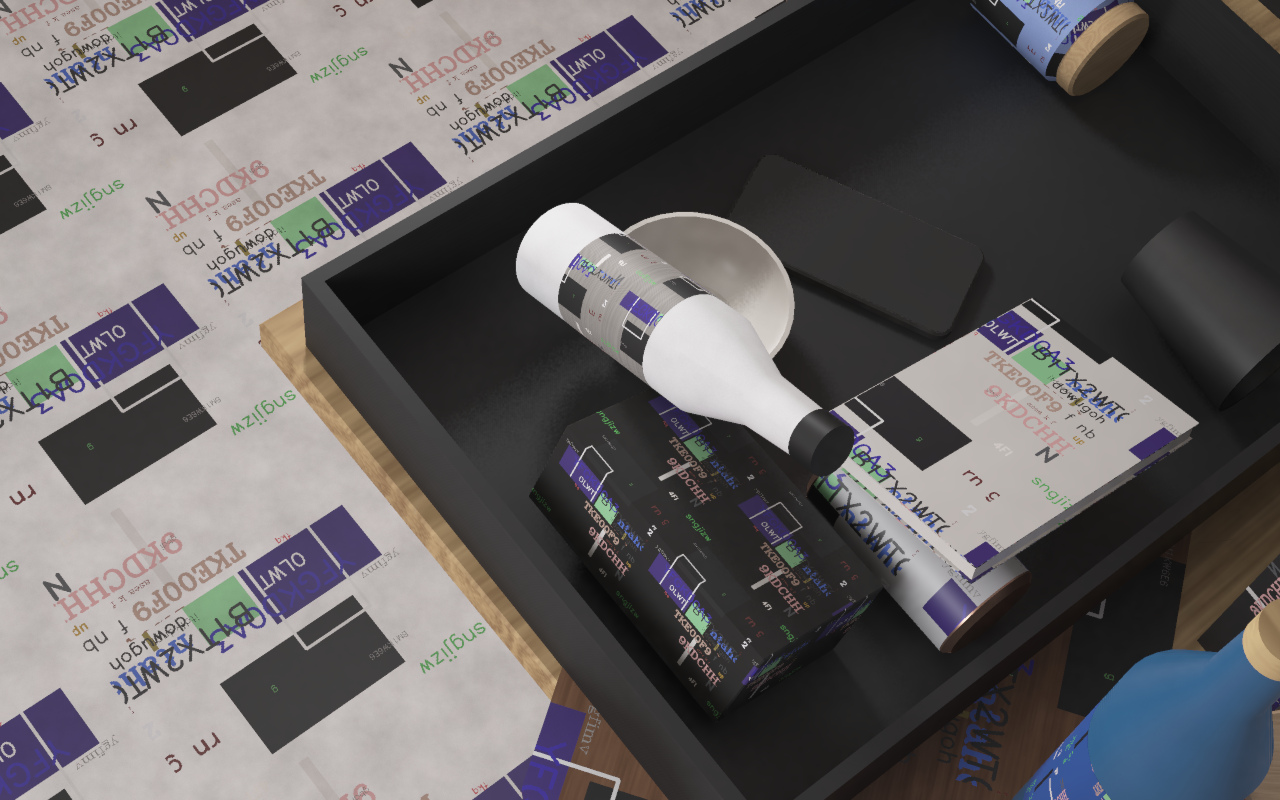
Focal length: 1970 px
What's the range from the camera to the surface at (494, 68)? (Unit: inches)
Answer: about 96.6 inches
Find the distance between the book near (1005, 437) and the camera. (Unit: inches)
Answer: about 42.6 inches
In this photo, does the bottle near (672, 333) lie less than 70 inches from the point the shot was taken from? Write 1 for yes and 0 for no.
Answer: 1
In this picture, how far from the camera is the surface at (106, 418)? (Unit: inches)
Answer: about 85.1 inches
